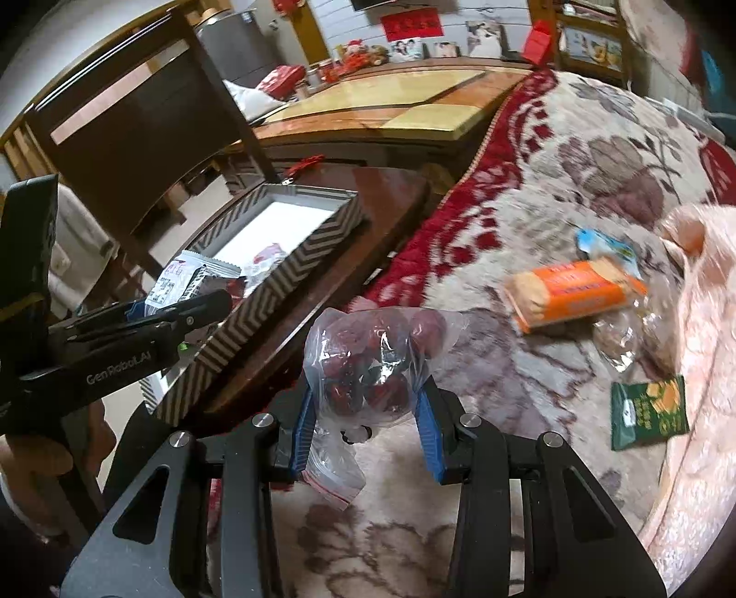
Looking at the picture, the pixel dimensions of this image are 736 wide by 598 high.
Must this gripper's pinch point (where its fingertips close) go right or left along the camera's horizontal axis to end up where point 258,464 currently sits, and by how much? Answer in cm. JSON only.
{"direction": "left", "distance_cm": 2.8}

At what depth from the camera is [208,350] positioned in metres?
0.231

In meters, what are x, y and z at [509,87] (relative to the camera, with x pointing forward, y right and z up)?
(0.551, 0.408, 0.602)

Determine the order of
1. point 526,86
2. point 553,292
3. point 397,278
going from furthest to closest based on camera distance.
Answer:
point 526,86 > point 397,278 > point 553,292

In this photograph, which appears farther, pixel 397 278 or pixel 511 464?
pixel 397 278

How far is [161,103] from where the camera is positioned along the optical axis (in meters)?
0.326

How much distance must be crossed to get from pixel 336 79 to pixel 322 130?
1.056m

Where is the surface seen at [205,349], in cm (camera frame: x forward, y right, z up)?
(22.8, -14.5, -4.4)

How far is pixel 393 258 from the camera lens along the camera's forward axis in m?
0.309

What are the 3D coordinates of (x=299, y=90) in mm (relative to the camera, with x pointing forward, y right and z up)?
(1065, -314, 1017)

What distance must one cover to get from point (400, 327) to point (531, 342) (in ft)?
0.461

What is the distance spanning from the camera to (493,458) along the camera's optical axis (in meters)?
0.061

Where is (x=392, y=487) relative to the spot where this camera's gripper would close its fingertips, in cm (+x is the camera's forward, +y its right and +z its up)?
(3.3, 1.8, -9.0)

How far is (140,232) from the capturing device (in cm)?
192.6

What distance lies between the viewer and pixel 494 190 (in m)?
0.312

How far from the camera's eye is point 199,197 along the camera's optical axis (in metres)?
2.019

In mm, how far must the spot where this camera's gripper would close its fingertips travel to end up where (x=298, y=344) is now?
146

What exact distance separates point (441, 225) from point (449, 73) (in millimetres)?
923

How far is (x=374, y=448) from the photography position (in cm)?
18.4

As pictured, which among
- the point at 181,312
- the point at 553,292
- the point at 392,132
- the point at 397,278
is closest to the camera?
the point at 181,312

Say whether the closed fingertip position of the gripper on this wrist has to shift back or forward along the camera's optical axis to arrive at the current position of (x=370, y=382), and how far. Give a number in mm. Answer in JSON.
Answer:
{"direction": "back", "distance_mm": 25}

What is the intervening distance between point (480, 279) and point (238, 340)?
235 millimetres

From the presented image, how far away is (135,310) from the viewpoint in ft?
0.499

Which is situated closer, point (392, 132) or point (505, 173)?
point (505, 173)

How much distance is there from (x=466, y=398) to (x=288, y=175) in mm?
478

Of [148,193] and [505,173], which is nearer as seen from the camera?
[505,173]

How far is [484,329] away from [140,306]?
10.28 inches
